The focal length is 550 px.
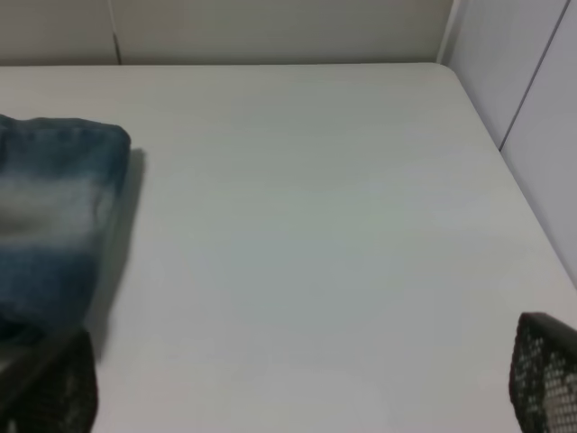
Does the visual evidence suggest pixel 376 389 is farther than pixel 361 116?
No

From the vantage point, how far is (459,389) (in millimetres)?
393

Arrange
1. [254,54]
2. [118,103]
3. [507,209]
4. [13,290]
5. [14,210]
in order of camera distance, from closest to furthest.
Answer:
[13,290] → [14,210] → [507,209] → [118,103] → [254,54]

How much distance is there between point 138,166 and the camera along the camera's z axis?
53.3cm

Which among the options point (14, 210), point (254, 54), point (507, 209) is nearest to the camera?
point (14, 210)

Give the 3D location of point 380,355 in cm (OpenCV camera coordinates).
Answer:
(6.5, 10.3, 40.8)

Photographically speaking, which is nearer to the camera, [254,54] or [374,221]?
[374,221]

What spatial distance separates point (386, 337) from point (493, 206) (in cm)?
19.4

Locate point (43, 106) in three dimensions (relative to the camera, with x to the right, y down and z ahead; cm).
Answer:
(-26.2, -11.6, 58.4)

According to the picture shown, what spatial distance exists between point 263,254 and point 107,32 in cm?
34.9

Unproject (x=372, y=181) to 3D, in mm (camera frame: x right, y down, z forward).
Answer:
(80, -34, 542)

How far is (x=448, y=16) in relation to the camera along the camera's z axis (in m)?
0.68

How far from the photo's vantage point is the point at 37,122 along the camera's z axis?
519 mm

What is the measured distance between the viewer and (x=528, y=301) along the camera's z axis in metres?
0.45

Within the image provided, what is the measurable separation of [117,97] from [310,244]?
0.29 meters

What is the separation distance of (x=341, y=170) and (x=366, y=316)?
6.81 inches

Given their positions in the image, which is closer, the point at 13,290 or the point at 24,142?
the point at 13,290

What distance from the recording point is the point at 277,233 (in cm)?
48.7

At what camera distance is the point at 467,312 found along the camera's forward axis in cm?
44.0

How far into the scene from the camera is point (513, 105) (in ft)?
1.89

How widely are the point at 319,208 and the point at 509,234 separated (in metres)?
0.17

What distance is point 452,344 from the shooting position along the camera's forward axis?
41.9 centimetres

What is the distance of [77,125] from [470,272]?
1.248 feet
